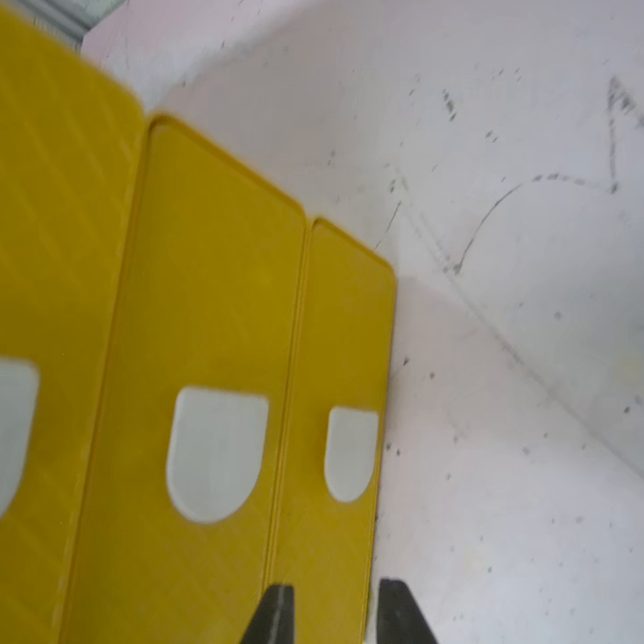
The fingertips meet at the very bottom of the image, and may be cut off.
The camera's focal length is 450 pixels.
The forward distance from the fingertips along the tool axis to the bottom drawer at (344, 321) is 5in.
